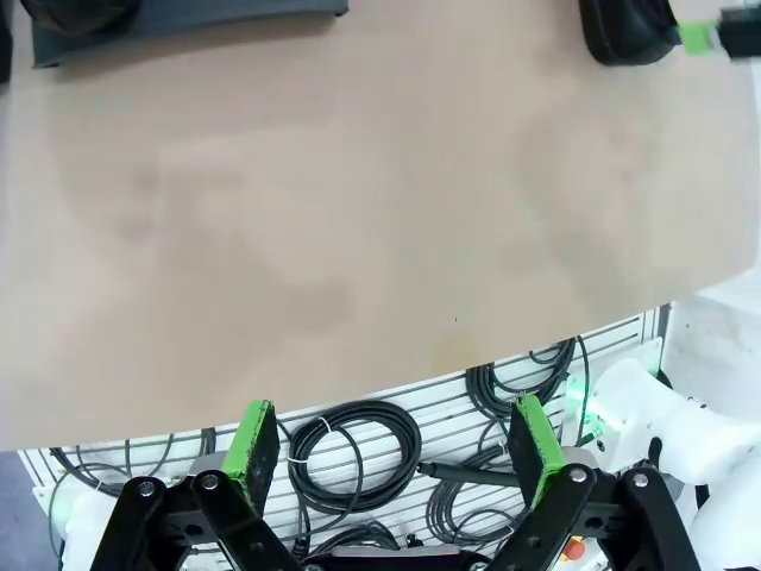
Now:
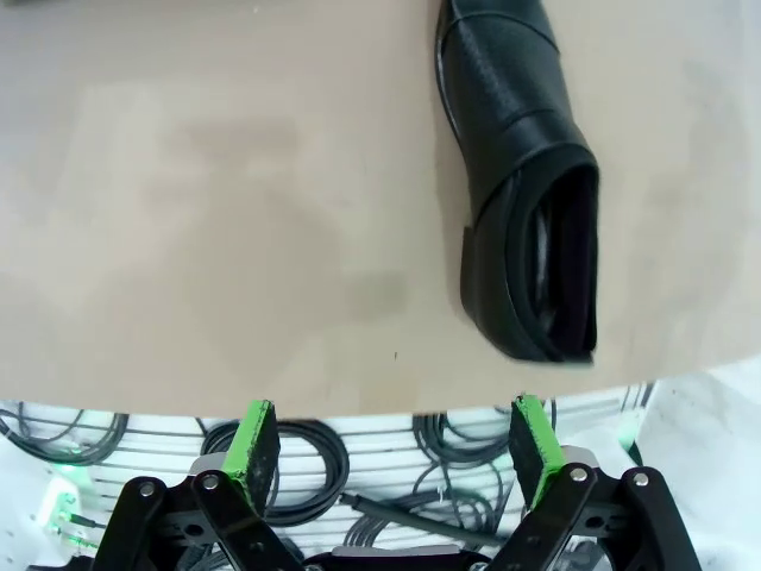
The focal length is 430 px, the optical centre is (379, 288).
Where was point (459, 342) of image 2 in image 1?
[502, 297]
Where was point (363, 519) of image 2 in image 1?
[439, 486]
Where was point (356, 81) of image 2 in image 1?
[387, 108]
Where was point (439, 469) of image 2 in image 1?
[497, 425]
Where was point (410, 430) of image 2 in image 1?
[466, 394]
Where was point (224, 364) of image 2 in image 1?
[323, 355]
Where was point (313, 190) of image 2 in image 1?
[372, 200]
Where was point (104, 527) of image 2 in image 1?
[206, 551]
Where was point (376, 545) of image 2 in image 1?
[454, 510]
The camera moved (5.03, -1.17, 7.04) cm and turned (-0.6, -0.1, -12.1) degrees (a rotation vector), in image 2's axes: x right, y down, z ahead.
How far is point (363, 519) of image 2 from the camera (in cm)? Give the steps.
Same point in image 1: (439, 486)
Lens distortion: too large to triangulate
Depth by eye: about 53.5 cm
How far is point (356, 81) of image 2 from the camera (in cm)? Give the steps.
Same point in image 1: (387, 108)
Lens distortion: too large to triangulate
Depth by eye: about 24.4 cm
